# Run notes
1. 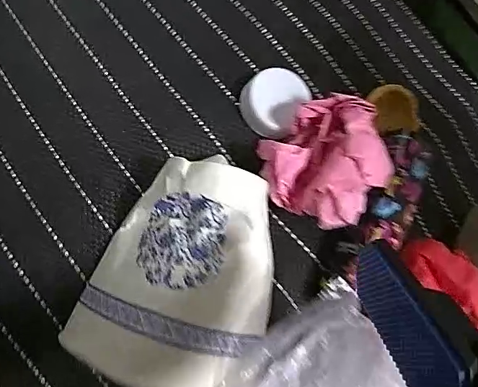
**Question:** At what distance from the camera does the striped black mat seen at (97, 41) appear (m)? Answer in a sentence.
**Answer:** In camera coordinates, the striped black mat seen at (97, 41) has a depth of 0.194 metres.

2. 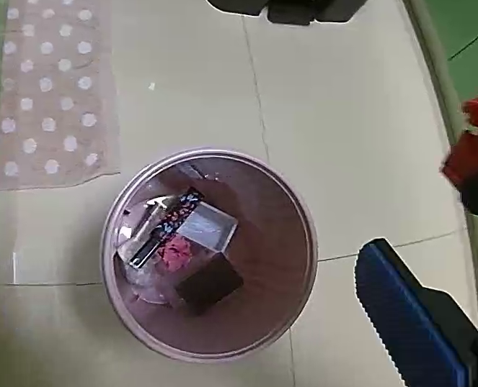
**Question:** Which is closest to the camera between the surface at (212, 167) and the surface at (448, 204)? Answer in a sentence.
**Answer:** Looking at the surface at (212, 167) and the surface at (448, 204), what sits nearer the lens is the surface at (212, 167).

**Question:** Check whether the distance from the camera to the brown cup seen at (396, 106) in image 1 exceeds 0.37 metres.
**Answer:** No.

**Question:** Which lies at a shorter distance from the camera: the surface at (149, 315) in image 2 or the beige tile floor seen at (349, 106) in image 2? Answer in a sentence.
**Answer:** Out of the surface at (149, 315) in image 2 and the beige tile floor seen at (349, 106) in image 2, closest to the camera is the surface at (149, 315) in image 2.

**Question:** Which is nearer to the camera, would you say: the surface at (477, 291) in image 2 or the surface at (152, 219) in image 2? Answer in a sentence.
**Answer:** Comparing how far the surface at (477, 291) in image 2 and the surface at (152, 219) in image 2 are from the camera, the nearer is the surface at (152, 219) in image 2.

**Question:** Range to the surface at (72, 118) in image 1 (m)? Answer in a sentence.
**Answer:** The surface at (72, 118) in image 1 sits 0.183 metres from the camera.

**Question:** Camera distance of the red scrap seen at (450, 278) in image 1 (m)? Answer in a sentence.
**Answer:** The distance from the camera to the red scrap seen at (450, 278) in image 1 is 0.168 metres.

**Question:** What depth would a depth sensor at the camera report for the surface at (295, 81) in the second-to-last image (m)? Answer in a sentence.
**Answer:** In camera coordinates, the surface at (295, 81) in the second-to-last image has a depth of 0.202 metres.

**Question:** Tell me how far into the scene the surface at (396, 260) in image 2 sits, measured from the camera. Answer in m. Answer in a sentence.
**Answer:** The range from the camera to the surface at (396, 260) in image 2 is 0.105 metres.

